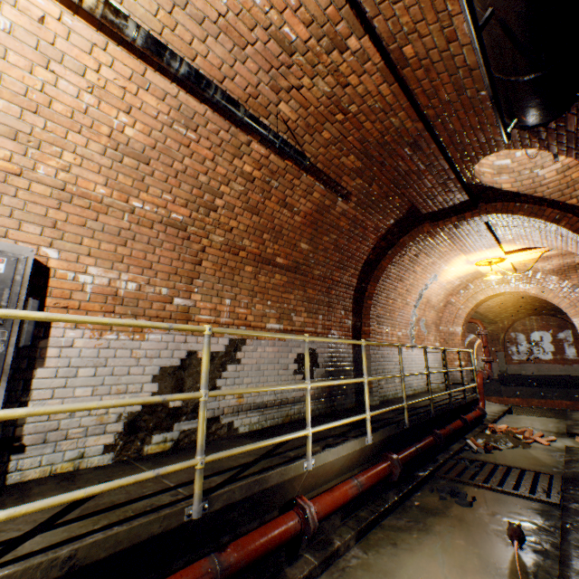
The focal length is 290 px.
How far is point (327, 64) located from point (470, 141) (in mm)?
2297

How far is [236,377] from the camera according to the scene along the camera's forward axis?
13.5 feet

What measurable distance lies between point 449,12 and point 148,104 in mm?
2752

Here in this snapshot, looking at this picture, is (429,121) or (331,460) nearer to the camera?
(331,460)

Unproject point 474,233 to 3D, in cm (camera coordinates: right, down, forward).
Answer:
(423, -127, 662)

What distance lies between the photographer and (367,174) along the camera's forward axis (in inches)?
180

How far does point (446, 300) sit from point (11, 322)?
38.2 ft

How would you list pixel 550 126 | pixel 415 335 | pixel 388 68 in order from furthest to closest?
pixel 415 335 > pixel 550 126 > pixel 388 68

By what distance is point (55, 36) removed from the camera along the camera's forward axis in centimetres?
230

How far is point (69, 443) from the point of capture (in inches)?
106

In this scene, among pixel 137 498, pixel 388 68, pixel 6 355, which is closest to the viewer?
pixel 137 498

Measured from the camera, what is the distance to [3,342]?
7.38ft

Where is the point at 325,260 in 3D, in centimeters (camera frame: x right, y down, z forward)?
(69, -57, 561)

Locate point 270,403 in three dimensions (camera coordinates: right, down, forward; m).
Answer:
(-0.30, 1.78, 4.50)

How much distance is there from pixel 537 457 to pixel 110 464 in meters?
7.69

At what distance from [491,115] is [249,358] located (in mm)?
4304

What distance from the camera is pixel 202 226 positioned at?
3799 millimetres

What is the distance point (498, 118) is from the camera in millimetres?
1955

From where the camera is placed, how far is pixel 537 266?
8719 mm

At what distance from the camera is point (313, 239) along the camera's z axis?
5168 millimetres

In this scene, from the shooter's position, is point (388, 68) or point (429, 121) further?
point (429, 121)

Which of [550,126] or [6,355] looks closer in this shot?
[6,355]

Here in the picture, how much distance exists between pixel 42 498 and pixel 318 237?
15.1 ft
